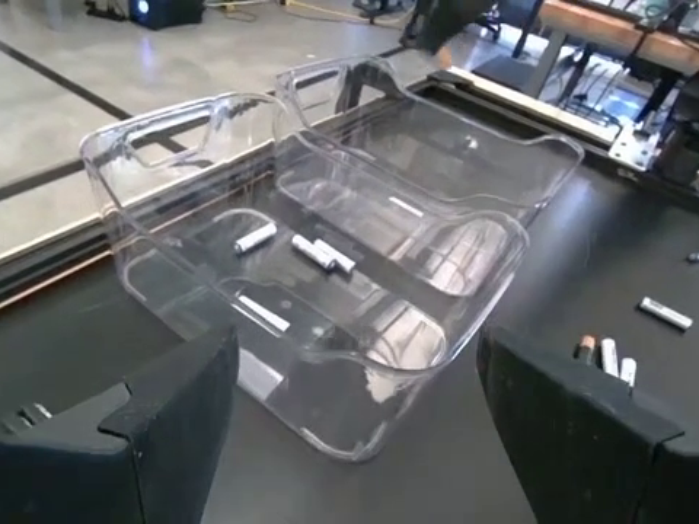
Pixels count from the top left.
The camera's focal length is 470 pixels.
3D dist the point at [475, 396] to the bins @ [326, 277] (inches): 6
the point at [99, 352] observed depth (inches): 11
distance between the point at [99, 352] and the point at [21, 270] (inches): 4
farther of the bins @ [326, 277] and the point at [32, 136]: point at [32, 136]
the point at [32, 136] distance from the point at [85, 31] (inches): 56
the point at [475, 396] range from camera (inches): 13
measured depth of the point at [25, 323] (inches): 11
